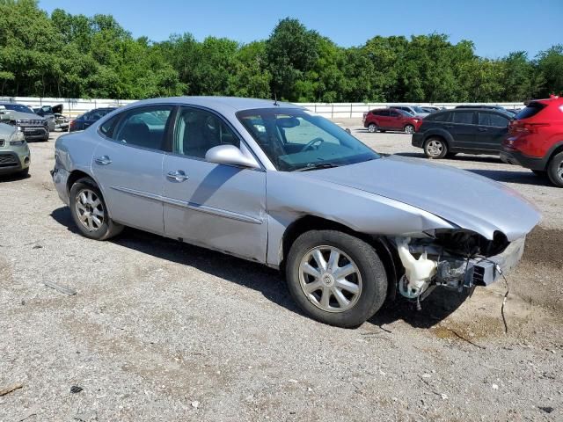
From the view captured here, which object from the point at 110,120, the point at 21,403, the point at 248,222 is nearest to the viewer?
the point at 21,403

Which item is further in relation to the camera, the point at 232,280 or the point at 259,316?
the point at 232,280

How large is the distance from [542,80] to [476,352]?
265 feet

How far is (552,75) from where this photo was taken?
7506 centimetres

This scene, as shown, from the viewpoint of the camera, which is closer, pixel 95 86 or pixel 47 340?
pixel 47 340

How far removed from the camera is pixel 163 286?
455cm

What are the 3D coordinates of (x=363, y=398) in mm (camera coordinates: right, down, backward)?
(464, 1060, -2939)

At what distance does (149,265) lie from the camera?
5.09m

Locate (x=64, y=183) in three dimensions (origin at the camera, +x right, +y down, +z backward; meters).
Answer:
(-2.47, -0.32, -5.95)

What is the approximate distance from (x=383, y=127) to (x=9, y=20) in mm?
36311

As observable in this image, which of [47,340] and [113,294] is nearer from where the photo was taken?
[47,340]

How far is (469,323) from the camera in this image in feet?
13.1

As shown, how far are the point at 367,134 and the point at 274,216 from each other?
87.0ft

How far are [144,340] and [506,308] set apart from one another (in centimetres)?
288

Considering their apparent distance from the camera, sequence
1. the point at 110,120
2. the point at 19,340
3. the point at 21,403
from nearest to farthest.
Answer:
the point at 21,403
the point at 19,340
the point at 110,120

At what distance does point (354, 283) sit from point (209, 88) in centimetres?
6281

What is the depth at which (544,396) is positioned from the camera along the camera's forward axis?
9.81ft

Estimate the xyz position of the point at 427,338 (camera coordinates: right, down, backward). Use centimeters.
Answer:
(105, 91, -372)

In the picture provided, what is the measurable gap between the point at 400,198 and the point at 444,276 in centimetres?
59

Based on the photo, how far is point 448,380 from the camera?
316cm

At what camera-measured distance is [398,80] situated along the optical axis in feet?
232

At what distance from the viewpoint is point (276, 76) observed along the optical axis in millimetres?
66188

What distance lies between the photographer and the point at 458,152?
15367 mm
